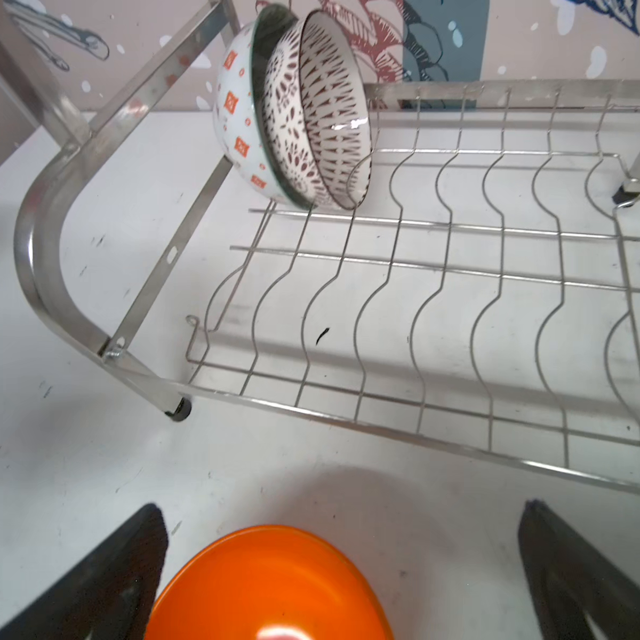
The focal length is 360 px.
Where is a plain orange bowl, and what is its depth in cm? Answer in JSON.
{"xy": [268, 585], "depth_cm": 17.1}
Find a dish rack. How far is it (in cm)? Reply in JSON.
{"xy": [385, 318], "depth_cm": 26.8}
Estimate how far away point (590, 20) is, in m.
0.350
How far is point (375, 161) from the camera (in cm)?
37.2
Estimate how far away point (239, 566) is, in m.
0.169
